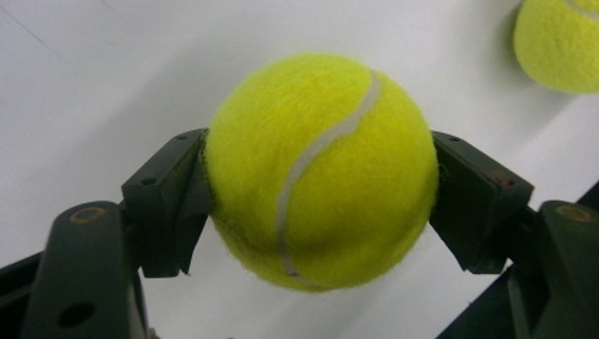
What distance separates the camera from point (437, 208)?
82mm

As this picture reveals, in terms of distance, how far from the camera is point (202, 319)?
177 millimetres

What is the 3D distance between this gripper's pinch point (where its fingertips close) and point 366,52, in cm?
8.3

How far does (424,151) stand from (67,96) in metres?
0.150

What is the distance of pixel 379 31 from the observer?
0.159 m

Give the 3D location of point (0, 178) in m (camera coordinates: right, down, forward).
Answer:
(-0.135, 0.004, 0.137)

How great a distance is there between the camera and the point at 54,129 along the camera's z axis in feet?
0.450

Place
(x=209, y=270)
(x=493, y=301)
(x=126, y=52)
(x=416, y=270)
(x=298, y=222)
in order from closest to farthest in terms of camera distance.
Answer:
(x=298, y=222) → (x=126, y=52) → (x=209, y=270) → (x=416, y=270) → (x=493, y=301)

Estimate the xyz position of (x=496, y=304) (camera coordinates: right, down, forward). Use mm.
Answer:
(151, 103, 233)

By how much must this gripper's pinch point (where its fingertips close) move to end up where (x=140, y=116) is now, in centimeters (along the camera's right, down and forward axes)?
(-8.0, -2.0, 3.6)

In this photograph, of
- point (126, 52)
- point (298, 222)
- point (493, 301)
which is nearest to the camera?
point (298, 222)

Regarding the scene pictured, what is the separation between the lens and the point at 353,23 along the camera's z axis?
0.508 ft

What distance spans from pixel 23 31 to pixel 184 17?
0.211 feet

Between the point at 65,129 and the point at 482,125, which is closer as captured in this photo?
the point at 65,129

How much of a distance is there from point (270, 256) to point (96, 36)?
0.429 feet

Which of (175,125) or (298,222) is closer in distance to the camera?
(298,222)

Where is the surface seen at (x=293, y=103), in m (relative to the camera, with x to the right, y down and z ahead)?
(-0.001, -0.013, 0.062)

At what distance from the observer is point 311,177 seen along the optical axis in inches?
2.32

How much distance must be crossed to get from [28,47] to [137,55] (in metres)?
0.042

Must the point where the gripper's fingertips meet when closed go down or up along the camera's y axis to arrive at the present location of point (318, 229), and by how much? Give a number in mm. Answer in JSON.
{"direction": "down", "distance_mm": 17}

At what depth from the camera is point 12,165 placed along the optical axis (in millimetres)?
137

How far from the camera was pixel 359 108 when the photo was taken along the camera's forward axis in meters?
0.062

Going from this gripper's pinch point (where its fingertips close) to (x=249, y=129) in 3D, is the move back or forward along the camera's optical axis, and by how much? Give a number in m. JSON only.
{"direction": "back", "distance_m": 0.044}

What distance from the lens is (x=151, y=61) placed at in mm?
139

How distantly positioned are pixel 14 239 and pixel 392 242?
0.175 metres

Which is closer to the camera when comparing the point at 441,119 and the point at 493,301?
the point at 441,119

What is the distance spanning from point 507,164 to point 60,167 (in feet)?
0.831
